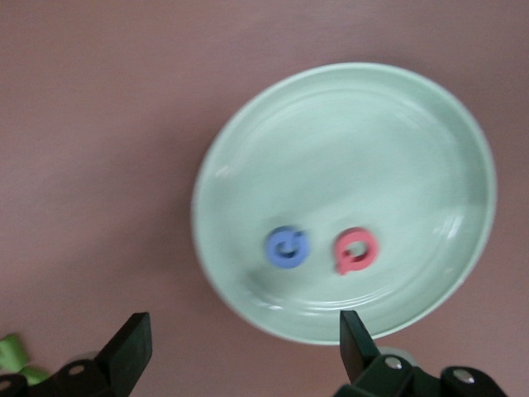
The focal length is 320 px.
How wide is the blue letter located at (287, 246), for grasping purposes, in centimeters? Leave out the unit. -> 3.1
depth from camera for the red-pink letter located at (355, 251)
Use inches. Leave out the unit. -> 9.5
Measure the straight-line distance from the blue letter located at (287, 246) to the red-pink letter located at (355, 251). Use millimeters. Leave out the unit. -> 53
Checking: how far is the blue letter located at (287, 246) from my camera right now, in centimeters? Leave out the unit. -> 23.3
